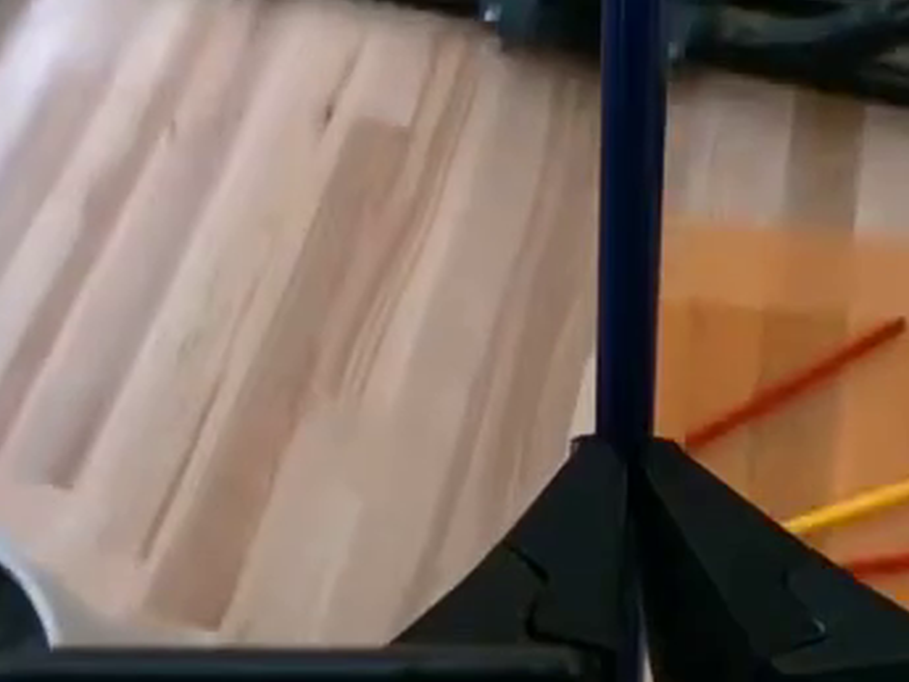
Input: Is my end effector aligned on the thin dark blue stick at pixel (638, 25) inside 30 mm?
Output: No.
